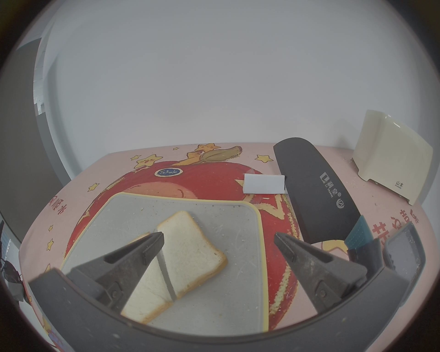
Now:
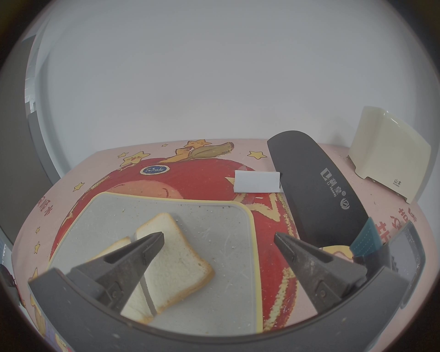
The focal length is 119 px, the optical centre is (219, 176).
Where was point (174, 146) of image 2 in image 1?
[185, 150]
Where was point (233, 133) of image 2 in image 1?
[241, 138]
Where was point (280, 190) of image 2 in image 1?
[285, 192]
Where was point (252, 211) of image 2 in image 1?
[260, 210]
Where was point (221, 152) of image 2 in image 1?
[230, 156]
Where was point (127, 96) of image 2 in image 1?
[139, 101]
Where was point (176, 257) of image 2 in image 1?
[194, 248]
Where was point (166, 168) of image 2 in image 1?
[180, 171]
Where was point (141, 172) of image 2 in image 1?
[156, 174]
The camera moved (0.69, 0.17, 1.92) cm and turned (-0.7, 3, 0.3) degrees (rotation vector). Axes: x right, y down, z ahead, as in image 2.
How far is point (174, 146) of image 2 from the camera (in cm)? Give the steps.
In image 1: (185, 150)
Lens distortion: small
Without the rotation = (185, 150) rotated by (0.7, -3, -0.3) degrees = (178, 148)
Parallax in x = 178 - 174 = 4 px, too small to triangulate
Estimated depth: about 31.9 cm
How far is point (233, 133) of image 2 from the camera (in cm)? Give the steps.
In image 1: (241, 138)
Lens distortion: small
Without the rotation = (241, 138) rotated by (0.7, -3, -0.3) degrees = (234, 137)
Parallax in y = 137 - 133 = 4 px, too small to triangulate
Estimated depth: about 34.4 cm
